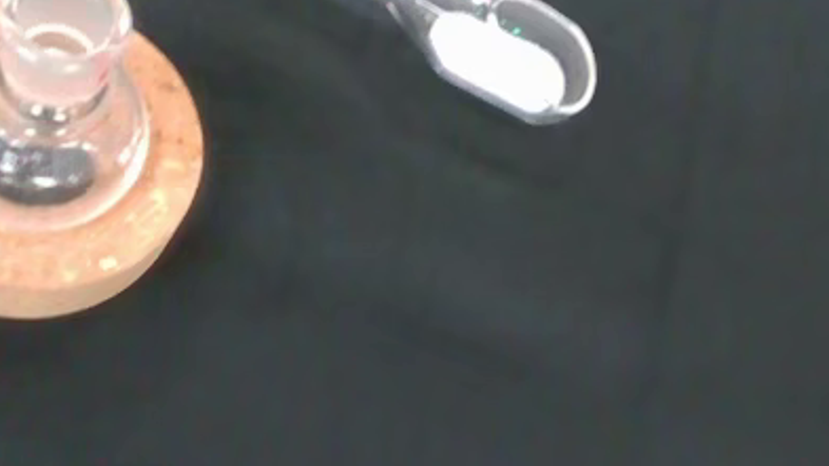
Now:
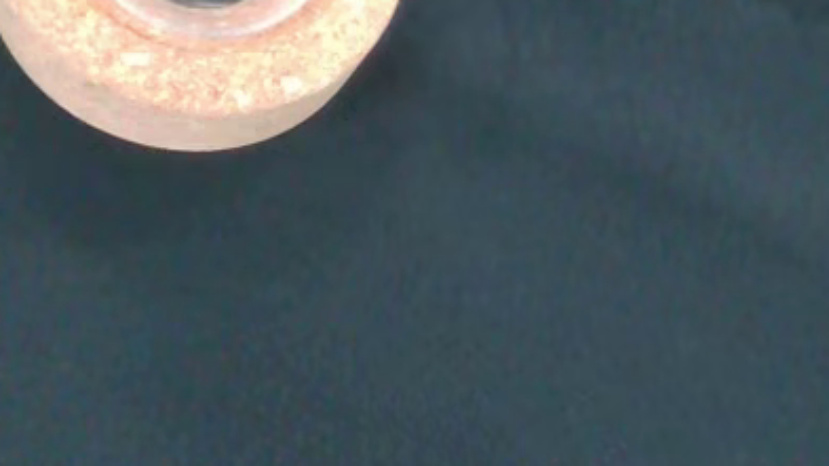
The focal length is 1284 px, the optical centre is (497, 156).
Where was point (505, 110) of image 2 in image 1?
[291, 274]
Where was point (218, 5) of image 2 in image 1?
[50, 207]
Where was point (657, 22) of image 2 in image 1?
[414, 198]
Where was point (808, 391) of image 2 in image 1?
out of view
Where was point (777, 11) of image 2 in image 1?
[511, 184]
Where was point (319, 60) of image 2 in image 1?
[130, 243]
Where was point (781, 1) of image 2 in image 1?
[514, 176]
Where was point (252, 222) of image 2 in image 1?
[83, 374]
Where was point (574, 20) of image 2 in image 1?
[346, 200]
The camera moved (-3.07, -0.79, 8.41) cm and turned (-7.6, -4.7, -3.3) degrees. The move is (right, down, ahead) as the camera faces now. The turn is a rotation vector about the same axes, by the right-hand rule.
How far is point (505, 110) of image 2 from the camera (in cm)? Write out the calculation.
Same point in image 1: (291, 274)
Lens distortion: small
Corrected for the turn = (291, 274) rotated by (7.6, 4.7, 3.3) degrees = (397, 94)
Disparity in x = 397 - 505 = -108 px
Pixels from centre = 397 - 497 = -100 px
Depth = (focal length * move right - pixels from centre * move ahead) / disparity = (1284 * (-3.07) - (-100) * 8.41) / (-108) = (-3941.88 - (-841)) / (-108) = -3100.88 / (-108) = 28.7 cm
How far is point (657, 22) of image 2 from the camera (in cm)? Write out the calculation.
Same point in image 1: (414, 198)
Lens distortion: small
Corrected for the turn = (414, 198) rotated by (7.6, 4.7, 3.3) degrees = (522, 25)
Disparity in x = 522 - 657 = -135 px
Pixels from centre = 522 - 497 = 25 px
Depth = (focal length * move right - pixels from centre * move ahead) / disparity = (1284 * (-3.07) - 25 * 8.41) / (-135) = (-3941.88 - 210.25) / (-135) = -4152.13 / (-135) = 30.8 cm
